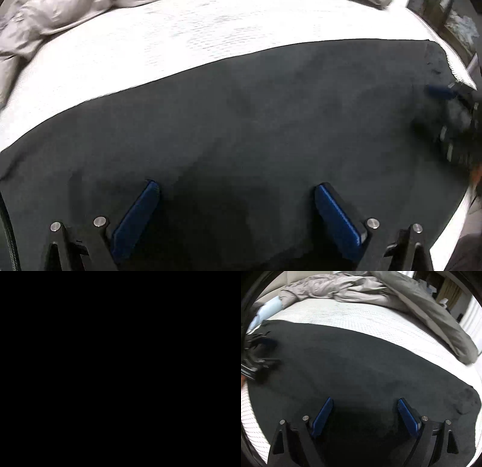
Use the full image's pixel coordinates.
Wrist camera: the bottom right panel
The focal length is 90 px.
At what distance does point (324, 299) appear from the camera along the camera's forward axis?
1.353 feet

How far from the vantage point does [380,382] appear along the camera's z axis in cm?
13.5

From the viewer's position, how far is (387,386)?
0.133 meters

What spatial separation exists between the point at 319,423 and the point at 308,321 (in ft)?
1.030

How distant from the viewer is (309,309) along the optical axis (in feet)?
0.989

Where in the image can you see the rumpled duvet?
(346, 287)

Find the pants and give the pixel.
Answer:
(361, 364)

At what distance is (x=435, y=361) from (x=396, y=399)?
205mm

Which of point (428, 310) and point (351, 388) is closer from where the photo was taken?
point (351, 388)

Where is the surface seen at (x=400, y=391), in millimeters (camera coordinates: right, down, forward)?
(55, 27, 133)

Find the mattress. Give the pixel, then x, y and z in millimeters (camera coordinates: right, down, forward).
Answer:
(361, 316), at (-11, -209, 287)

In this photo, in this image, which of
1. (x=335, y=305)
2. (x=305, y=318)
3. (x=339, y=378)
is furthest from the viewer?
(x=335, y=305)

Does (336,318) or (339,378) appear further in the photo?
(336,318)

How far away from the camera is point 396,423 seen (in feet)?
0.345

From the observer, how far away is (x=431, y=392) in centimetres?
14.3

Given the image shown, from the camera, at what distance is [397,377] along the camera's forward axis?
145 millimetres

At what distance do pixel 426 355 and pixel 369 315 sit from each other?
248mm

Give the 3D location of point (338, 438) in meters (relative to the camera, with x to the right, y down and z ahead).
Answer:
(-0.030, 0.075, 0.084)

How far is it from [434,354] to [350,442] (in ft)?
1.063

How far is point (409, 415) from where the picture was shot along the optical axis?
0.260 feet
